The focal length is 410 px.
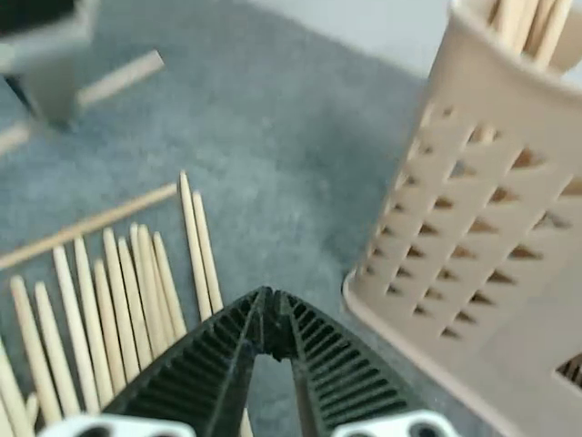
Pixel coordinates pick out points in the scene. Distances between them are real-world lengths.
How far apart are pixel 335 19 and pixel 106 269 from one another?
1.243 ft

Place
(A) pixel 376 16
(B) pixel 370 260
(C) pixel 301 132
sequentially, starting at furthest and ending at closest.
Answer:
1. (A) pixel 376 16
2. (C) pixel 301 132
3. (B) pixel 370 260

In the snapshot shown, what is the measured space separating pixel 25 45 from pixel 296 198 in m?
0.170

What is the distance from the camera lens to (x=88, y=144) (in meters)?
0.281

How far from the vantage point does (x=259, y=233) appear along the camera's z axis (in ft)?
0.829

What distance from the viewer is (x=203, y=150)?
0.297 metres

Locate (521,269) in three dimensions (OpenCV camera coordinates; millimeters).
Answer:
(77, 18, 144)

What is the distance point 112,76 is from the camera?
0.343m

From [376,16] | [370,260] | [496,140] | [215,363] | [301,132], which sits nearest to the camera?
[215,363]

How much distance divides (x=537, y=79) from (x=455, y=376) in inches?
5.74

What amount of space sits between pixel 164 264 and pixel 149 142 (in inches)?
4.38

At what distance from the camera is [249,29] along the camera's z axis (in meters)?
0.451

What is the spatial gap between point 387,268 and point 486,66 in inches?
4.00

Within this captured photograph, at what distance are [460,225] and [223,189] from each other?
166 mm

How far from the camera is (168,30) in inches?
16.43

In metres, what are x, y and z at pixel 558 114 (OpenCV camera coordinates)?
(0.069, -0.028, 0.110)

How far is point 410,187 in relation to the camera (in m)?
0.160

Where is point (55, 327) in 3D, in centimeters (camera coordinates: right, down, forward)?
(-11.4, 5.0, 19.1)

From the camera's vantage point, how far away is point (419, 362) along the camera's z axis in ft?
0.685

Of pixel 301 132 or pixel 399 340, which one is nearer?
pixel 399 340

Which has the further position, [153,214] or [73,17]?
[153,214]

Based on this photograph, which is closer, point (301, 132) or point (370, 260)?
point (370, 260)

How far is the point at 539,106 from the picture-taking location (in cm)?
11.3
